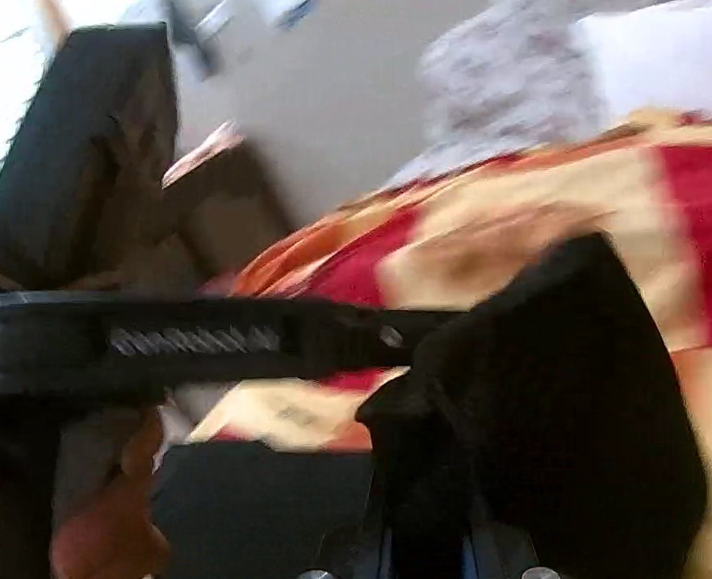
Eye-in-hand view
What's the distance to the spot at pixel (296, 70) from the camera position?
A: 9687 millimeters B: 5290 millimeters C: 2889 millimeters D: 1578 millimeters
D
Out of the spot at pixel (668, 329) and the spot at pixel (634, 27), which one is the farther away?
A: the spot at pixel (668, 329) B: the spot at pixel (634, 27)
B
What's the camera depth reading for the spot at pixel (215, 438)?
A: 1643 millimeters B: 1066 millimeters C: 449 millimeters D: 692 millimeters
C
